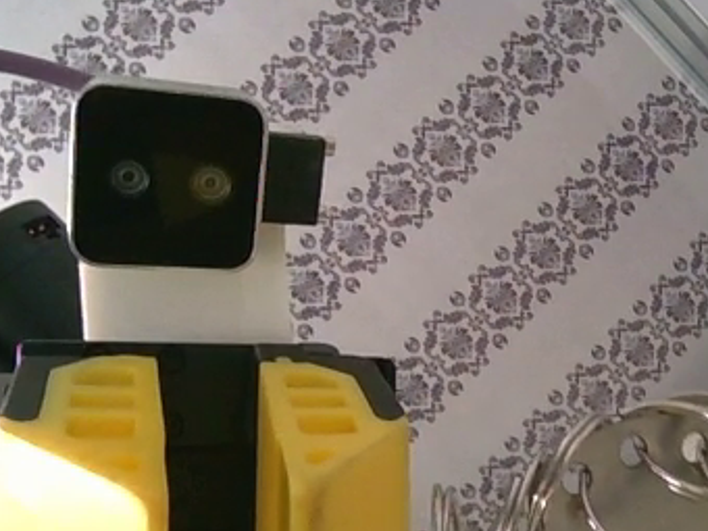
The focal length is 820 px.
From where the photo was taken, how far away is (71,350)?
18.5 cm

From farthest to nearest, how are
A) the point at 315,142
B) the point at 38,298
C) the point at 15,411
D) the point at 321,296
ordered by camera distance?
the point at 321,296, the point at 38,298, the point at 315,142, the point at 15,411

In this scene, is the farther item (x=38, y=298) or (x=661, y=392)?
(x=661, y=392)

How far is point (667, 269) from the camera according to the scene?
77.3cm

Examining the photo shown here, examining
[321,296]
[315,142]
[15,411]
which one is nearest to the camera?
[15,411]

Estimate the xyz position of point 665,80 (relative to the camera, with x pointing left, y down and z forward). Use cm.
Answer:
(-30.6, -18.3, 78.0)

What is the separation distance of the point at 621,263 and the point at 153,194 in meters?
0.65

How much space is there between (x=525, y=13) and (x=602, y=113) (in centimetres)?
12.1

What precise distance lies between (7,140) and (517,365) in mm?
496

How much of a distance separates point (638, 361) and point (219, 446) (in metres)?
0.65

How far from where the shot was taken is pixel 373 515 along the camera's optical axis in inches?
5.31

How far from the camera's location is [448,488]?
75.1 cm

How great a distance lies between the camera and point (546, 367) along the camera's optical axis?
0.76 m

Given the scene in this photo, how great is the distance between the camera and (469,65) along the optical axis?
77.0 cm

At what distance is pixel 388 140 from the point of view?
76.3 cm

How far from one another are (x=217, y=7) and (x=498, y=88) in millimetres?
268

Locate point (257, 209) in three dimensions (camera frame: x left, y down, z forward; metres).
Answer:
(0.023, -0.014, 0.202)

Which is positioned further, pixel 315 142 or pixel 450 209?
pixel 450 209

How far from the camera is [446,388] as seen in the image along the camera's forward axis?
75.7 cm

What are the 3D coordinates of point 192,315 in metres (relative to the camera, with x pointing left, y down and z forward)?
(0.038, 0.012, 0.203)

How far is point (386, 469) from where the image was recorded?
0.461 ft

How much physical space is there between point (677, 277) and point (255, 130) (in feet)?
2.20

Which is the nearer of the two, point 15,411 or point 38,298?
point 15,411
